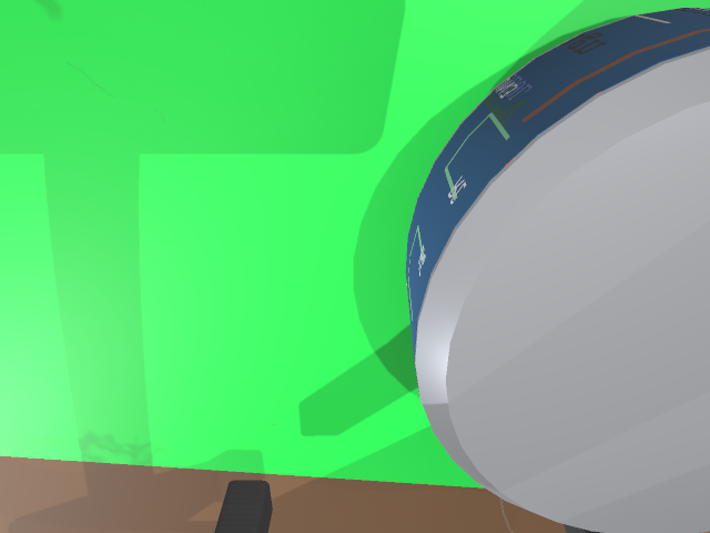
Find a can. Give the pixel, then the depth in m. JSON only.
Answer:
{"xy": [647, 275], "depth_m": 0.064}

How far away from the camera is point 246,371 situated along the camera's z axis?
0.395 ft

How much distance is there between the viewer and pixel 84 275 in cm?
10.9

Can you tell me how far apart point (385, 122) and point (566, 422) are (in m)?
0.056

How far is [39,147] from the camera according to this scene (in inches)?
3.78

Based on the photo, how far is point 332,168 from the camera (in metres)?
0.096

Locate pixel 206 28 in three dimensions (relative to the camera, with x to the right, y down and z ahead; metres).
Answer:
(-0.023, -0.037, 0.085)

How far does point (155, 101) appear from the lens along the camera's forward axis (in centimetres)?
9.1

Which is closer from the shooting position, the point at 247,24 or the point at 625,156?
the point at 625,156

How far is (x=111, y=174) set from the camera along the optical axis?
0.322 feet

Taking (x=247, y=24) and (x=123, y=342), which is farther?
(x=123, y=342)

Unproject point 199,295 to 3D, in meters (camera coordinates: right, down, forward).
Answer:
(-0.032, 0.006, 0.111)

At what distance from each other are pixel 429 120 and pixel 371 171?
0.54 inches

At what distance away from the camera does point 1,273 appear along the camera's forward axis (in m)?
0.109

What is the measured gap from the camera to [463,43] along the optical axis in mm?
84

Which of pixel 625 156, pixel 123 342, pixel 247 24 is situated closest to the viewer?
pixel 625 156

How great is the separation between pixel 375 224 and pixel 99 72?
53 mm
